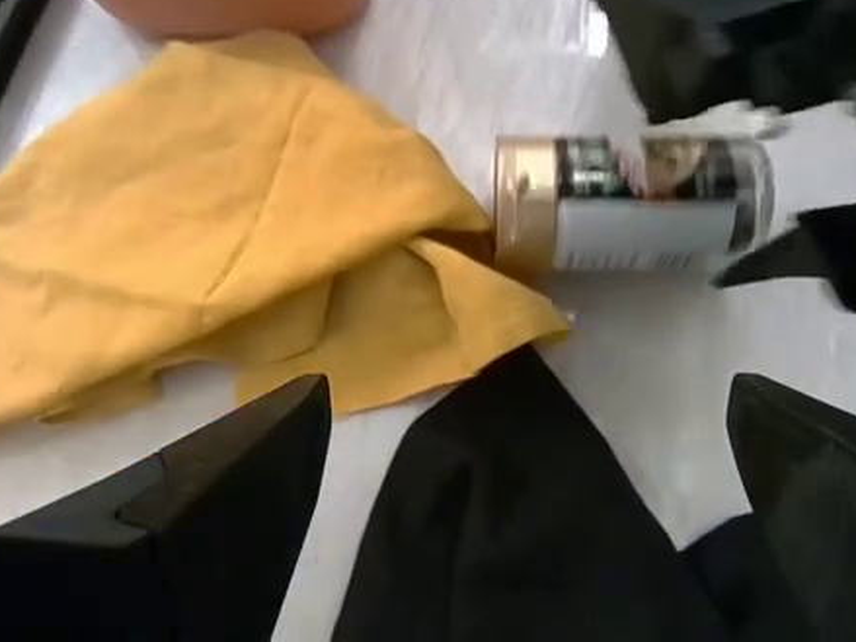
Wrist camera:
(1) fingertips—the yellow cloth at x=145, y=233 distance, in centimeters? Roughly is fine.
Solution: 22
